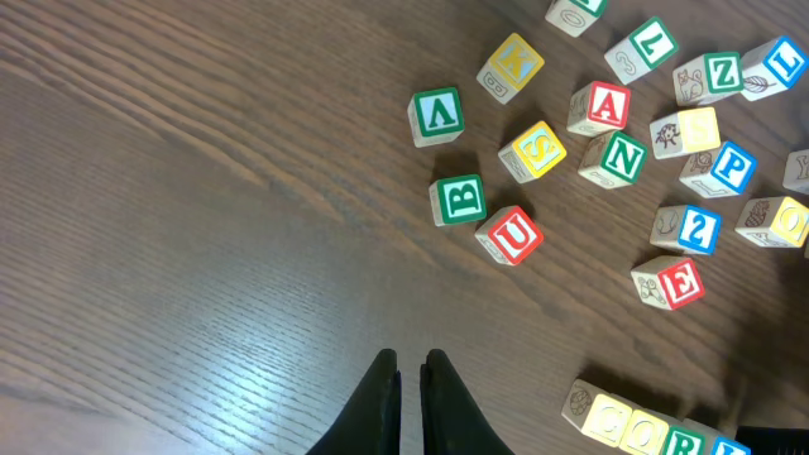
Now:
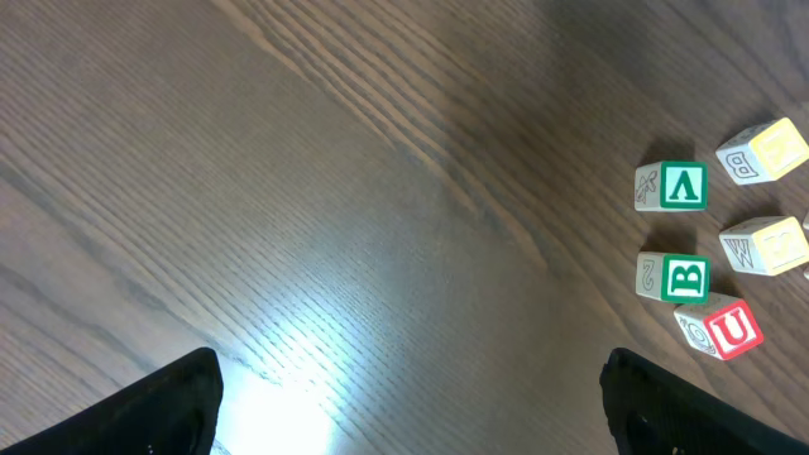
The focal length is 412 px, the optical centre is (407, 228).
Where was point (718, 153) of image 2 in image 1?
[478, 78]
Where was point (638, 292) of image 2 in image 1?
[436, 224]
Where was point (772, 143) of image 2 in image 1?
[509, 57]
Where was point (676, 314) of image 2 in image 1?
[476, 235]
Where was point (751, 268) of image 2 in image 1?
[525, 177]
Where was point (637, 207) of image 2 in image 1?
[416, 144]
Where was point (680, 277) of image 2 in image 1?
[457, 198]
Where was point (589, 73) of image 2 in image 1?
[342, 27]
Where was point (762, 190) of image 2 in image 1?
[526, 104]
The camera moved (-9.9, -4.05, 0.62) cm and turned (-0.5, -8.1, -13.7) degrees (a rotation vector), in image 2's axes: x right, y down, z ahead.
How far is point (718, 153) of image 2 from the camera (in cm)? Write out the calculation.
In image 1: (478, 78)
Lens distortion: small
Corrected for the turn = (478, 78) rotated by (0.5, 8.1, 13.7) degrees = (576, 97)
Parallax in x = 576 − 718 = -142 px
Pixels from centre = 576 − 407 = 169 px
Depth = (focal length × move right − pixels from centre × move ahead) ÷ parallax = (412 × (-9.9) − 169 × 0.62) ÷ (-142) = (-4078.8 − 104.78) ÷ (-142) = -4183.58 ÷ (-142) = 29.5 cm
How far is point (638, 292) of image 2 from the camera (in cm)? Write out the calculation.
In image 1: (436, 224)
Lens distortion: small
Corrected for the turn = (436, 224) rotated by (0.5, 8.1, 13.7) degrees = (496, 234)
Parallax in x = 496 − 638 = -142 px
Pixels from centre = 496 − 407 = 89 px
Depth = (focal length × move right − pixels from centre × move ahead) ÷ parallax = (412 × (-9.9) − 89 × 0.62) ÷ (-142) = (-4078.8 − 55.18) ÷ (-142) = -4133.98 ÷ (-142) = 29.1 cm
